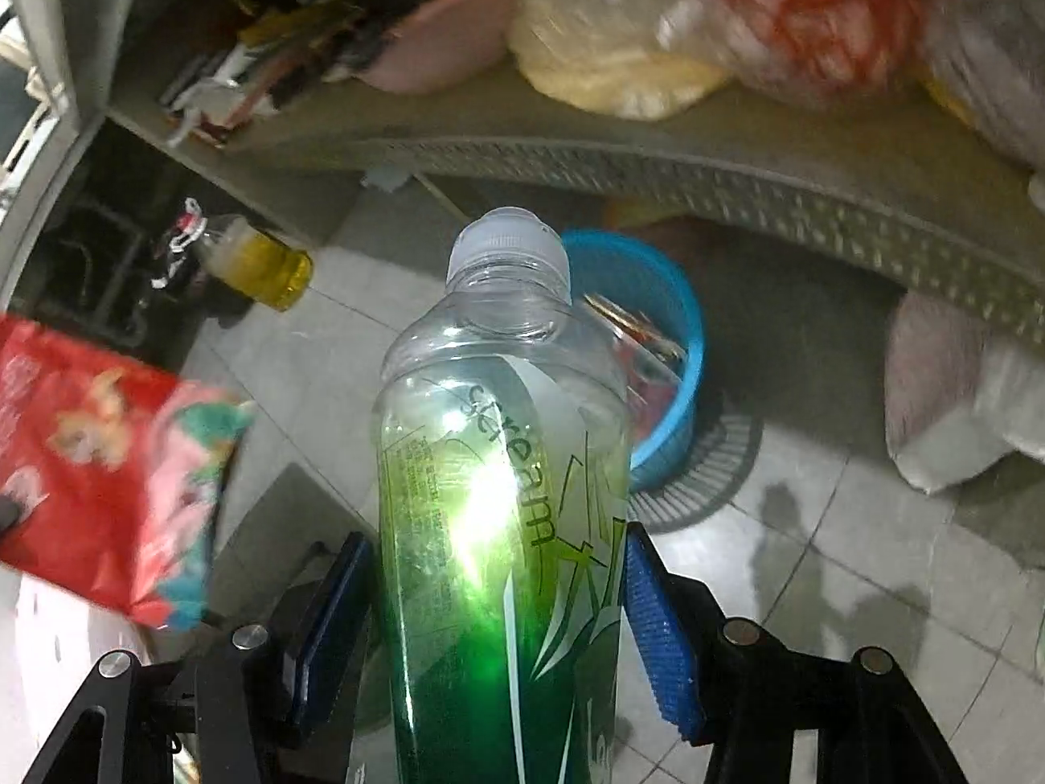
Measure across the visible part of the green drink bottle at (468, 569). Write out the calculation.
True span ~ 5.0 cm
Edge pixels: (383, 568), (620, 572)
Span in pixels = sqrt((620 - 383)**2 + (572 - 568)**2) = 237 px
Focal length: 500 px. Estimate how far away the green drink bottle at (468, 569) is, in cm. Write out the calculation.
Depth = focal length * true span / span in pixels = 500 * 5.0 / 237 = 10.5 cm
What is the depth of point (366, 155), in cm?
48.2
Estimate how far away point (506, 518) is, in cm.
9.3
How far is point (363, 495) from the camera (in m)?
0.782
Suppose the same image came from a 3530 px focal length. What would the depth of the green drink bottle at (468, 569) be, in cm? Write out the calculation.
Depth = focal length * true span / span in pixels = 3530 * 5.0 / 237 = 74.5 cm
